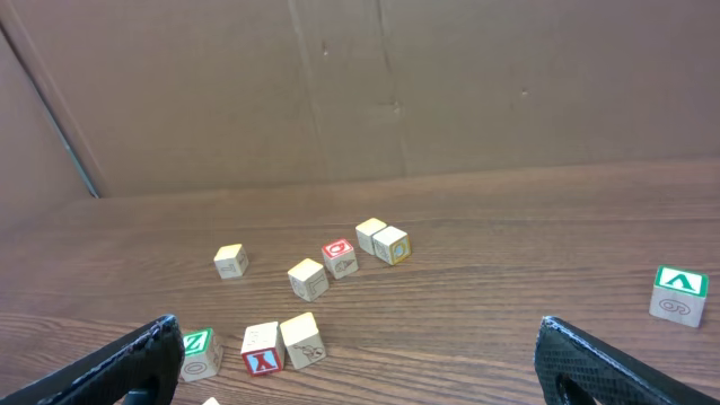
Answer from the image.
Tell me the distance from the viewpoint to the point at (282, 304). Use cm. 40 centimeters.
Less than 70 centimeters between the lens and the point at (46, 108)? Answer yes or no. No.
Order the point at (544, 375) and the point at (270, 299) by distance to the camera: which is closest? The point at (544, 375).
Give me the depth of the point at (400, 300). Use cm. 37 centimeters.
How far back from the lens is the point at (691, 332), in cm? 28 centimeters.
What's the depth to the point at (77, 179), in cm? 97 centimeters.
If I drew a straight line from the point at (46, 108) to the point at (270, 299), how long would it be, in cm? 90 centimeters.
